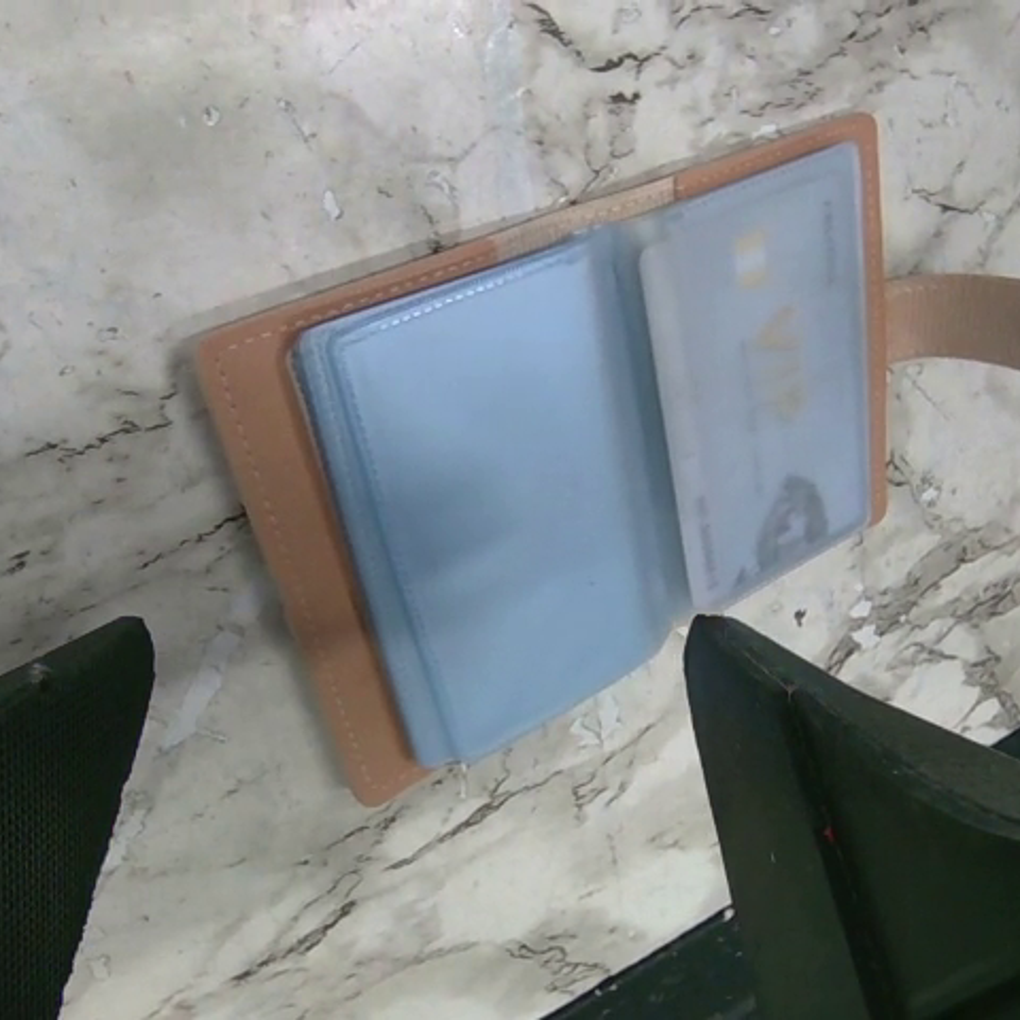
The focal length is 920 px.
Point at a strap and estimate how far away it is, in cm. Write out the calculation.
Location: (1014, 324)
Edge pixels: (985, 362), (995, 278)
Apparent span = √((995 - 985)² + (362 - 278)²) = 85 px
Physical span ≈ 2.0 cm
Depth = focal length × physical span / apparent span = 920 × 2.0 / 85 = 21.6 cm
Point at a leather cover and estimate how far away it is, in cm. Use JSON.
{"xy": [245, 351], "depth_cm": 15.2}
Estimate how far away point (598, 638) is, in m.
0.199
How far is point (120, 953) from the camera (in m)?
0.185
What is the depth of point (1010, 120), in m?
0.229
